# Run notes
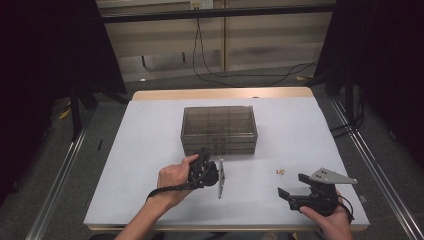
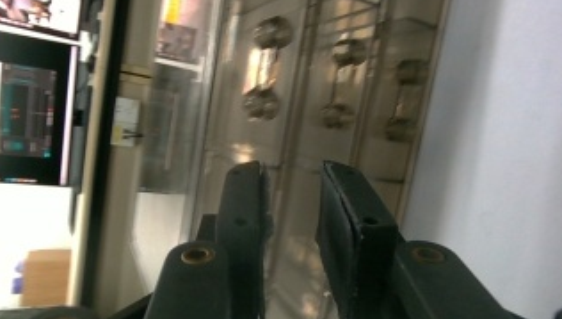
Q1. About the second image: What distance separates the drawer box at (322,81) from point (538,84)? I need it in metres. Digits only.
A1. 0.077

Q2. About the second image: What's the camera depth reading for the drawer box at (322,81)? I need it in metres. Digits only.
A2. 0.157

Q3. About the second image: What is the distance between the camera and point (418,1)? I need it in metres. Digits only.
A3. 0.174

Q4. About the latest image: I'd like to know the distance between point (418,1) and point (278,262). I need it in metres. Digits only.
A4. 0.129

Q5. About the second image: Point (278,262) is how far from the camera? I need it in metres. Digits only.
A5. 0.164

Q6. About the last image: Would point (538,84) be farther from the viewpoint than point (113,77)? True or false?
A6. False

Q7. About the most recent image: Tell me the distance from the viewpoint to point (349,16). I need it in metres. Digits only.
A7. 0.158

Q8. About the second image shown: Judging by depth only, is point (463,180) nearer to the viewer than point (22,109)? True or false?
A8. True

